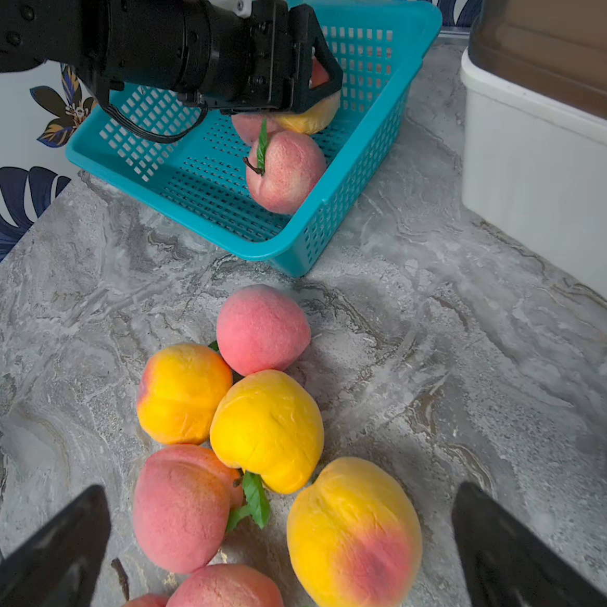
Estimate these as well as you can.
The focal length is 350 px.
Q: Need the left-right offset of the yellow peach seen at [187, 380] wrt the fingertips. [inches] Write numbers in words.
A: Left: three inches.
Q: Compute the distance along the gripper's forward axis from the finger tips to the yellow peach seen at [187, 380]. [inches] Write numbers in words.
A: Six inches.
